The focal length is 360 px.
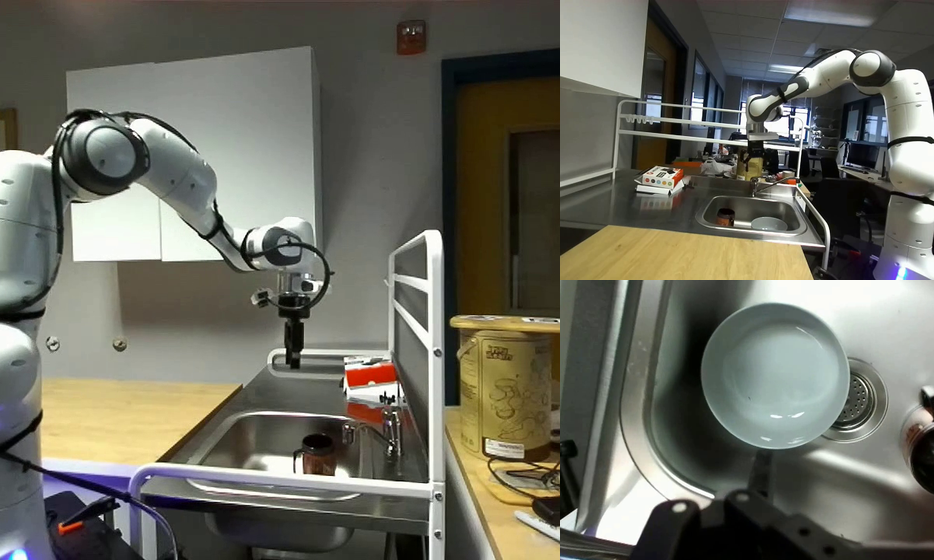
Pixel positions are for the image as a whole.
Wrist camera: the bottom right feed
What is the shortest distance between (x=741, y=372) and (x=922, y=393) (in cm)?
24.4

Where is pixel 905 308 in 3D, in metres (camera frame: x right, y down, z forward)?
(0.201, -0.142, 0.436)

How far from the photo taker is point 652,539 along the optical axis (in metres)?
0.098

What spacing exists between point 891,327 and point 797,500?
0.281m

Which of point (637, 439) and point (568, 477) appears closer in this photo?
point (637, 439)

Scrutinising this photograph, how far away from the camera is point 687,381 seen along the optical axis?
0.458 metres

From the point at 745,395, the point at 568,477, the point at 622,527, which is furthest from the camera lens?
the point at 568,477

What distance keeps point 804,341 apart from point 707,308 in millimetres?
130

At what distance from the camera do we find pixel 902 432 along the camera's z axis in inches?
18.10

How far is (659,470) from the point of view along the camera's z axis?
0.408 metres

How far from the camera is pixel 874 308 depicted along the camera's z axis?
1.463 feet

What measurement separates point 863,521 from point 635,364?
37.9 cm

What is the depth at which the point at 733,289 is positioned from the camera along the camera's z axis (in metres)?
0.477

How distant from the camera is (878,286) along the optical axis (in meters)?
0.438

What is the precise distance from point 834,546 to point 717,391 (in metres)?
0.391

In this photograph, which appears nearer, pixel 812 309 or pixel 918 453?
pixel 918 453

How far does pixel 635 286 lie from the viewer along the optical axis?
0.363 metres

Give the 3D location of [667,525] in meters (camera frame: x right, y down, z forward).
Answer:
(-0.022, 0.030, 0.103)

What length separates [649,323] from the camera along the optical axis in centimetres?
37.1

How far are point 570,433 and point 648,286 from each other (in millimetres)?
1150

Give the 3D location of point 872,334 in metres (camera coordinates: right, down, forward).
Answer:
(0.164, -0.113, 0.454)

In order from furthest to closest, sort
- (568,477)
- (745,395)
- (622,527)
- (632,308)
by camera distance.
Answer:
(568,477), (745,395), (622,527), (632,308)

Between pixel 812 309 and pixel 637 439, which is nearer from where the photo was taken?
pixel 637 439
